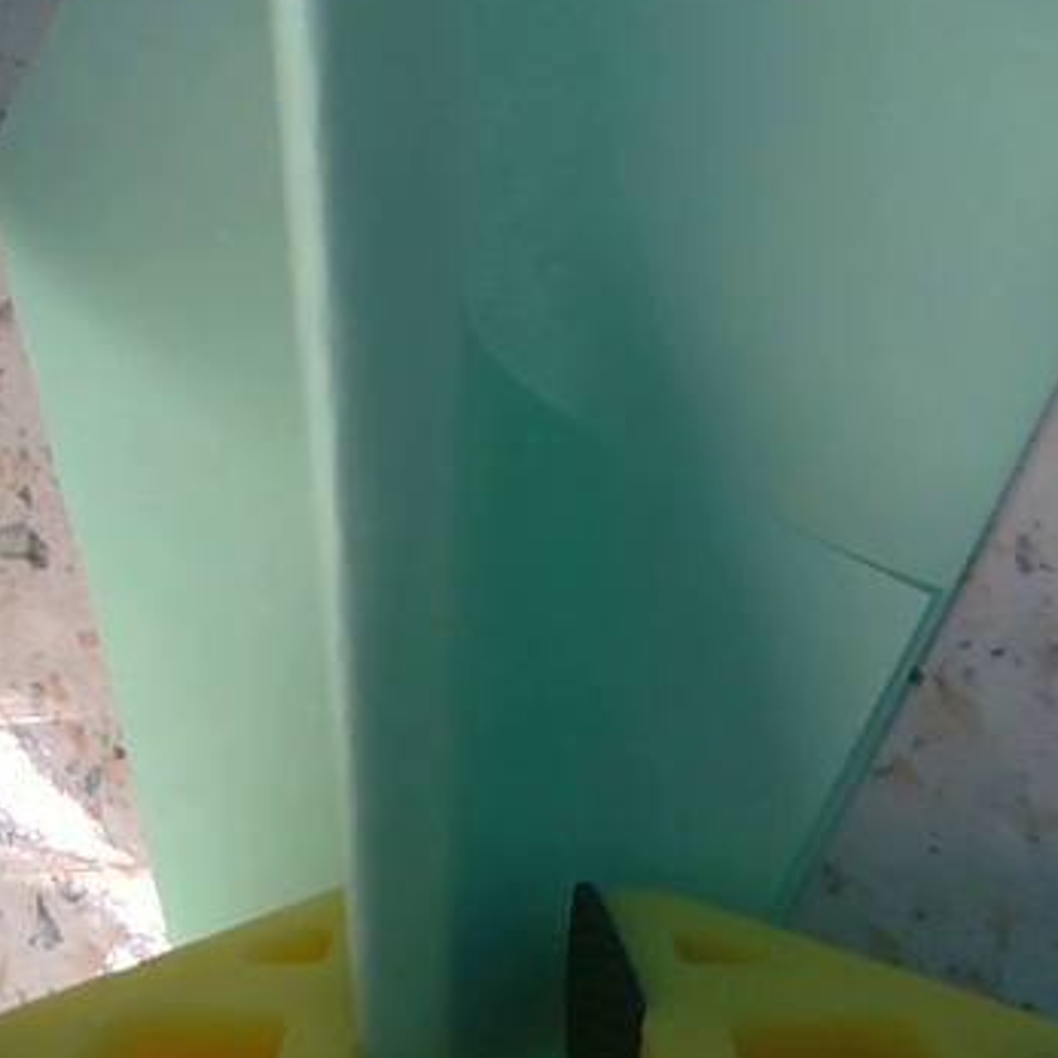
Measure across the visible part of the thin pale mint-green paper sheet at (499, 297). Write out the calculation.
Actual span: about 9.3 cm
Opposite edges: (40, 65), (973, 537)
Apparent span = sqrt((973 - 40)^2 + (537 - 65)^2) = 1046 px
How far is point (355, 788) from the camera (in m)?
0.098
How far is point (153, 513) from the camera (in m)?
0.106
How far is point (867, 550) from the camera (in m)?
0.091
